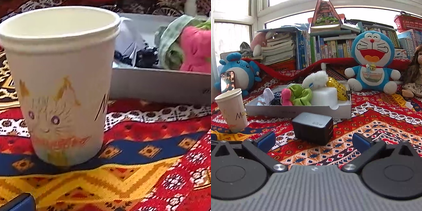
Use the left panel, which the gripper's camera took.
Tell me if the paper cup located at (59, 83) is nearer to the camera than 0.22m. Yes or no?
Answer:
yes
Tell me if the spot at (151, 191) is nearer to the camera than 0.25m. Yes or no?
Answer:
yes
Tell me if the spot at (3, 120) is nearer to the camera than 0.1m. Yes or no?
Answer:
no
